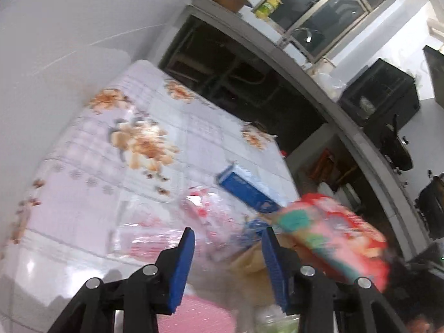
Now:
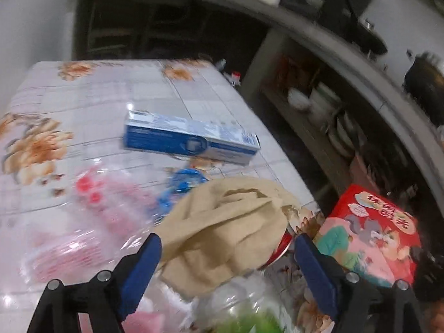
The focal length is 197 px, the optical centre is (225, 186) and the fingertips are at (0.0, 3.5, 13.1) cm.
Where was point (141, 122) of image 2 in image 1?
[242, 174]
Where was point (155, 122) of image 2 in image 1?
[251, 178]
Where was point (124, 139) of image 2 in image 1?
[221, 178]
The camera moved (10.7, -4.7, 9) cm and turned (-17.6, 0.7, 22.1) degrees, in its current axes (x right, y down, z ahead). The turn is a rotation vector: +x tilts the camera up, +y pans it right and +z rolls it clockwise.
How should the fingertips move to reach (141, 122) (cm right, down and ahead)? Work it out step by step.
Match in image 1: (242, 174)
Lens distortion: too large to triangulate
Estimated depth ≈ 23.5 cm
Right of the camera ≈ -11.2 cm
Down from the camera ≈ -8.6 cm
Offset = (right, down, depth) - fingertips = (-11.2, -8.6, 23.5) - (0.0, 3.5, 13.1) = (-11.2, -12.1, 10.4) cm
Is that point where the fingertips would close? no
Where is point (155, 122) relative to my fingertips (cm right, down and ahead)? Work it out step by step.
Match in image 1: (251, 178)
Lens distortion: too large to triangulate
Estimated depth ≈ 24.5 cm
Right of the camera ≈ -9.4 cm
Down from the camera ≈ -8.8 cm
Offset = (right, down, depth) - fingertips = (-9.4, -8.8, 24.5) - (0.0, 3.5, 13.1) = (-9.4, -12.3, 11.4) cm
Is that point where the fingertips would close? no
